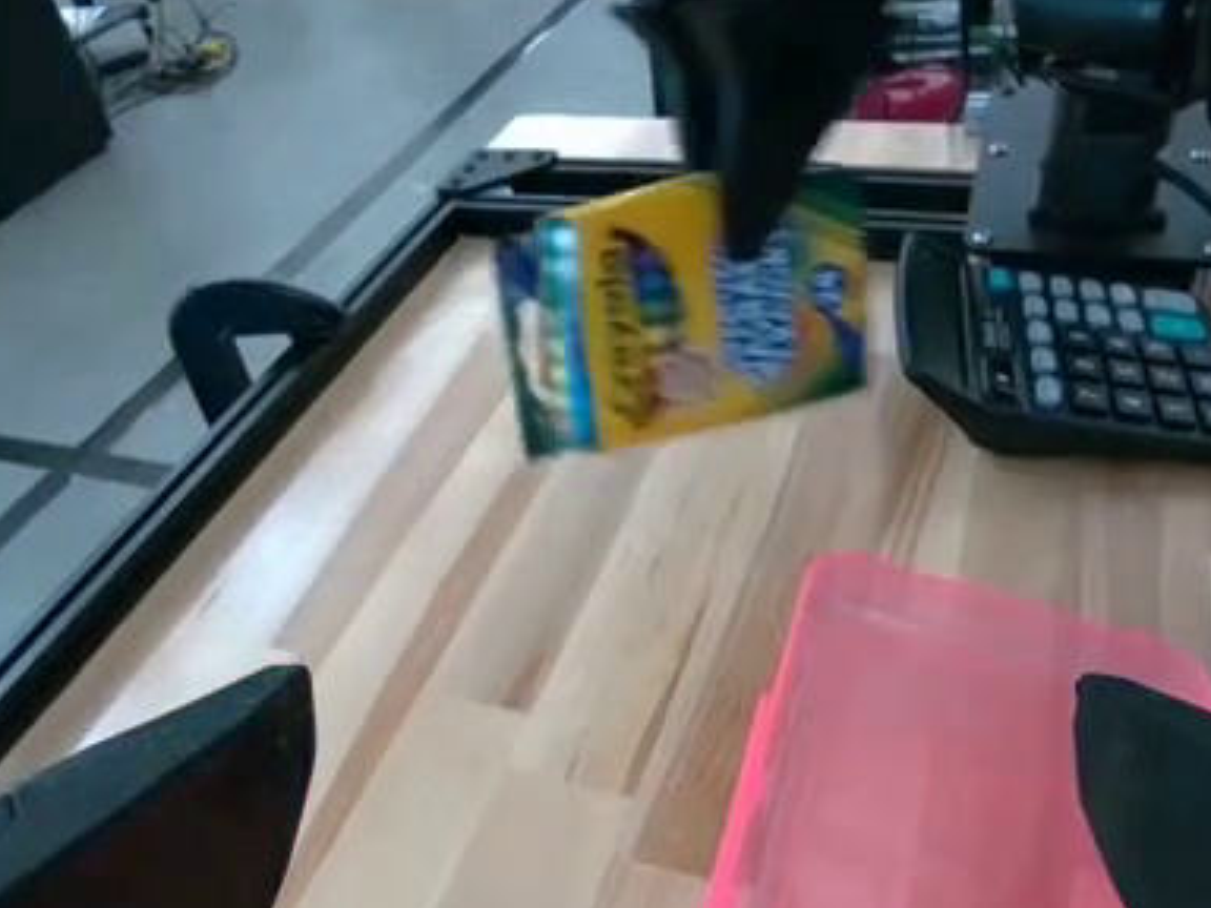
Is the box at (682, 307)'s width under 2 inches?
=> No
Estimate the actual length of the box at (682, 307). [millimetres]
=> Estimated 101 millimetres.
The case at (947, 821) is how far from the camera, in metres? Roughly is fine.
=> The case at (947, 821) sits about 0.30 metres away.
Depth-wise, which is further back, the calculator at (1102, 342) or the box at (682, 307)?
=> The calculator lies farther out.
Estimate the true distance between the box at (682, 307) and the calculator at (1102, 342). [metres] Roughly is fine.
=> roughly 0.26 metres
